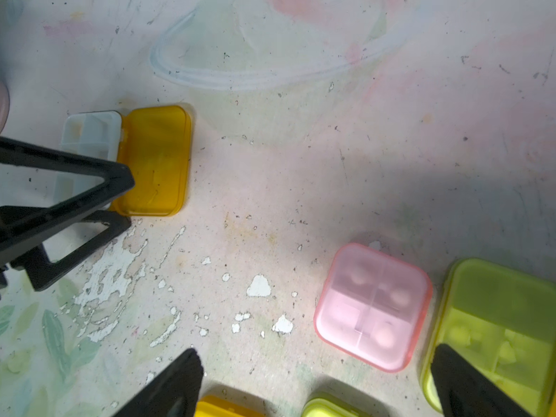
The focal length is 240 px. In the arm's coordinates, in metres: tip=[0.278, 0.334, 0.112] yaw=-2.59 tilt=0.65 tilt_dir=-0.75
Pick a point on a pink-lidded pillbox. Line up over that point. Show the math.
Pink-lidded pillbox: at (377, 294)
Going straight down, the gripper lands at: (333, 313)
Gap right in the picture ≈ 0.032 m
Gap up in the picture ≈ 0.013 m
Picture right, in the arm's axes = (cos(yaw), sin(yaw)) = (cos(-2.59), sin(-2.59)) = (-0.852, -0.524)
Picture up, in the arm's axes = (-sin(yaw), cos(yaw)) = (0.524, -0.852)
Move = gap right × picture right + gap up × picture up = 0.032 × (-0.852, -0.524) + 0.013 × (0.524, -0.852) = (-0.020, -0.028) m
New position = tip + move = (0.278, 0.334) + (-0.020, -0.028) = (0.258, 0.306) m
Length of the move = √((-0.020)² + (-0.028)²) = 0.034 m
Lined up to begin with (within 0.02 m)? 0.034 ≥ 0.02, so no
